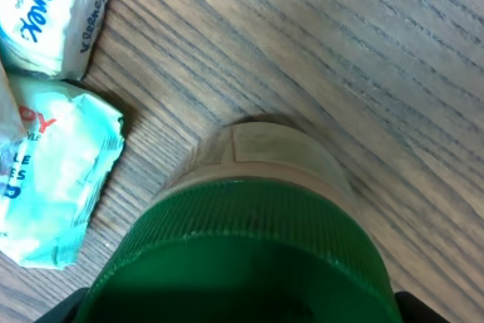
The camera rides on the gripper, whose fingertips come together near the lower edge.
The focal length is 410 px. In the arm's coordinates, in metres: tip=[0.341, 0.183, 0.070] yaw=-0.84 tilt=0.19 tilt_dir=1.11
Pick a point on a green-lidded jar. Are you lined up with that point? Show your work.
Green-lidded jar: pixel (238, 302)
Where the gripper would land: (255, 312)
Gap right in the image ≈ -0.002 m
Gap up in the image ≈ 0.015 m
Image right, in the arm's axes = (cos(yaw), sin(yaw)) = (cos(-0.84), sin(-0.84)) = (0.667, -0.745)
Image up, in the arm's axes = (-sin(yaw), cos(yaw)) = (0.745, 0.667)
Move = gap right × image right + gap up × image up = -0.002 × (0.667, -0.745) + 0.015 × (0.745, 0.667) = (0.010, 0.011) m
New position = tip + move = (0.341, 0.183) + (0.010, 0.011) = (0.351, 0.194) m
Length of the move = √(0.010² + 0.011²) = 0.015 m
Lined up (within 0.02 m)? 0.015 < 0.02, so yes
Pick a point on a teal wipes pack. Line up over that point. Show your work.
Teal wipes pack: pixel (21, 195)
Where the gripper would land: (255, 312)
Gap right in the image ≈ -0.090 m
Gap up in the image ≈ 0.009 m
Image right, in the arm's axes = (cos(yaw), sin(yaw)) = (cos(-0.84), sin(-0.84)) = (0.667, -0.745)
Image up, in the arm's axes = (-sin(yaw), cos(yaw)) = (0.745, 0.667)
Move = gap right × image right + gap up × image up = -0.090 × (0.667, -0.745) + 0.009 × (0.745, 0.667) = (-0.053, 0.073) m
New position = tip + move = (0.341, 0.183) + (-0.053, 0.073) = (0.288, 0.256) m
Length of the move = √((-0.053)² + 0.073²) = 0.090 m
Lined up before the move (within 0.02 m)? 0.090 ≥ 0.02, so no
